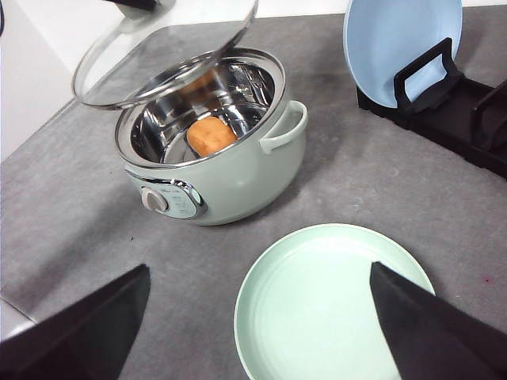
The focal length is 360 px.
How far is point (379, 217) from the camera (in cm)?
43.3
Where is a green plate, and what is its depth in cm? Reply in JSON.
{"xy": [306, 324], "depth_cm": 37.0}
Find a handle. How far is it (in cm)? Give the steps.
Pixel: (268, 142)
Edge pixels: (267, 154), (305, 106)
Apparent size = √((305 - 267)² + (154 - 106)²) = 61 px
Actual size ≈ 7.2 cm
Depth = focal length · actual size / apparent size = 360 · 7.2 / 61 = 42.5 cm
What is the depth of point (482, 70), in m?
0.542
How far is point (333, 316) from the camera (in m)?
0.368
